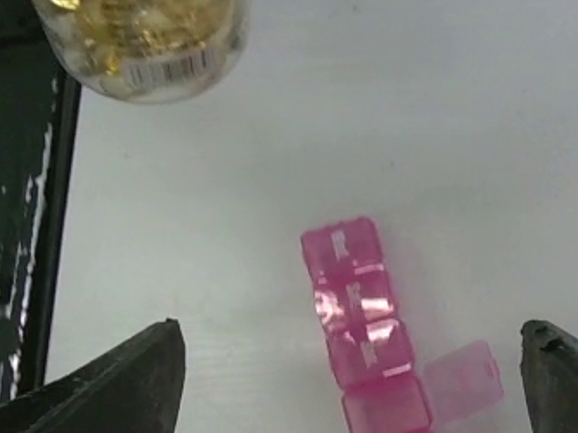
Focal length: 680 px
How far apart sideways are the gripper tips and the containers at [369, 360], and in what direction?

right 0.7 centimeters

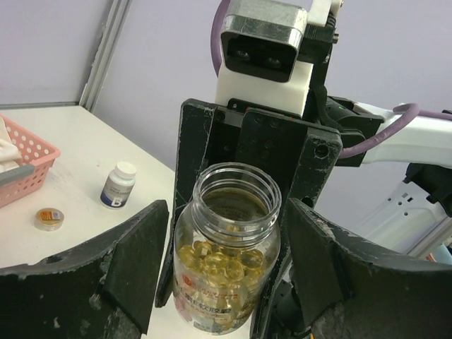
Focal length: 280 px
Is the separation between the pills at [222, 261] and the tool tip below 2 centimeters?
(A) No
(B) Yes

(A) No

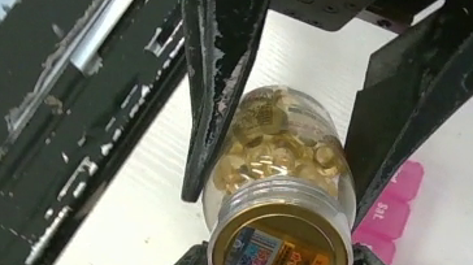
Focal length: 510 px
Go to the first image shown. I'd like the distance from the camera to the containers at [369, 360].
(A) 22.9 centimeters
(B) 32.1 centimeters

(B) 32.1 centimeters

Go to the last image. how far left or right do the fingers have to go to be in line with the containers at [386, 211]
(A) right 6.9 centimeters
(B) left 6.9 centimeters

(A) right 6.9 centimeters

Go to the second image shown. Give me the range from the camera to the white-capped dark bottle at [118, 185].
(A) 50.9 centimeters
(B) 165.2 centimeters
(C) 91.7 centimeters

(A) 50.9 centimeters

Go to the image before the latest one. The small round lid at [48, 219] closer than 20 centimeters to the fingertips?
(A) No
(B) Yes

(A) No

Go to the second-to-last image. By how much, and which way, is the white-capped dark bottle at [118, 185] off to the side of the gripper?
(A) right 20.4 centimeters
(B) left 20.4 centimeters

(B) left 20.4 centimeters

